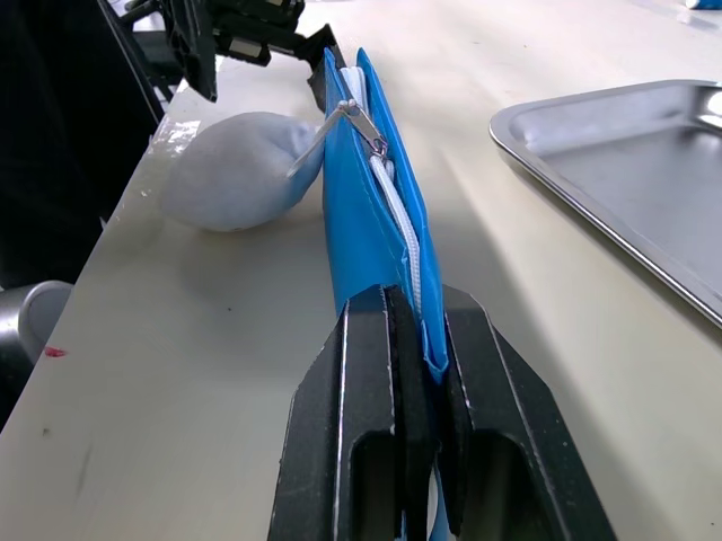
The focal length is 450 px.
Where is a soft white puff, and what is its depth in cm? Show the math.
Pixel: (229, 185)
Opposite edges: (223, 120), (258, 225)
Span in the image = √((258 - 223)² + (225 - 120)²) = 111 px
Actual span ≈ 4.9 cm
Depth = focal length × actual span / span in the image = 450 × 4.9 / 111 = 19.9 cm
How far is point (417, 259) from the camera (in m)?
0.085
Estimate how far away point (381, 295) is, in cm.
8.3
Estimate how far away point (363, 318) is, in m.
0.075
